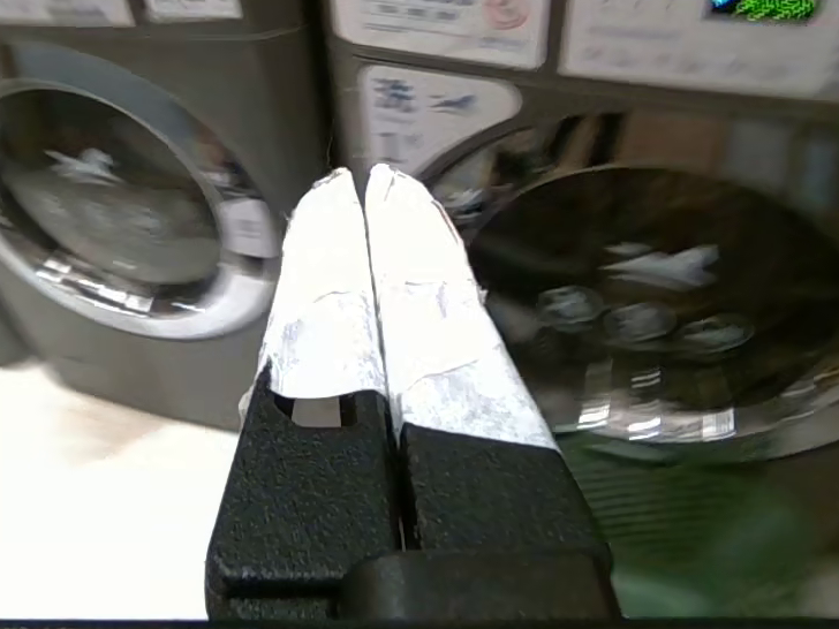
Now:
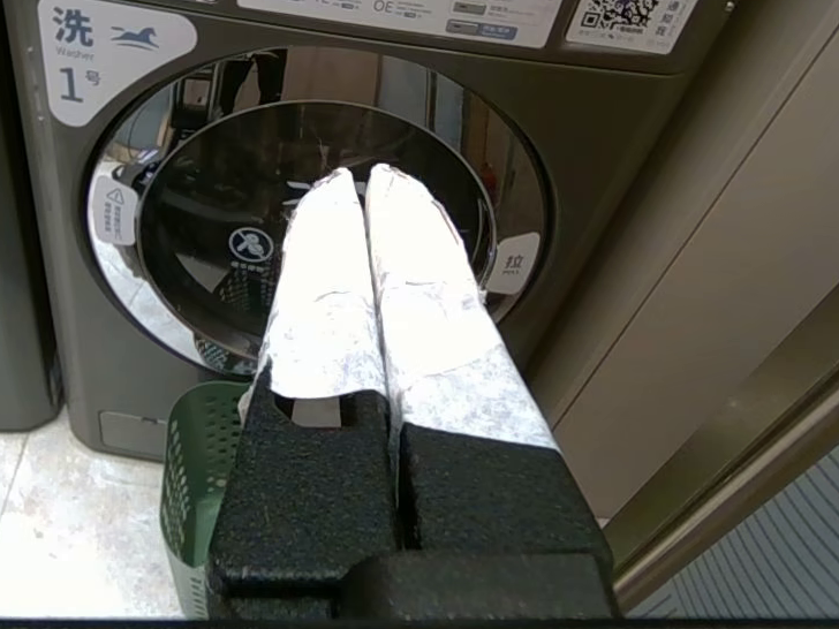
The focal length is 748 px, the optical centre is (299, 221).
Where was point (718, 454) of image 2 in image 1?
out of view
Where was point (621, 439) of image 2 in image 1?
out of view
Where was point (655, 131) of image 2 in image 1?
out of view
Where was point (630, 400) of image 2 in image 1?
out of view
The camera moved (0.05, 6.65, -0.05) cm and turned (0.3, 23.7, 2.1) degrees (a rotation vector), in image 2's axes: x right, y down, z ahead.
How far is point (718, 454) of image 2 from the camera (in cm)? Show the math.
Match in image 1: out of view, so can't triangulate
Estimated depth ≈ 62.5 cm
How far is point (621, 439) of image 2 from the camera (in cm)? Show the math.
Match in image 1: out of view, so can't triangulate
Estimated depth ≈ 112.1 cm
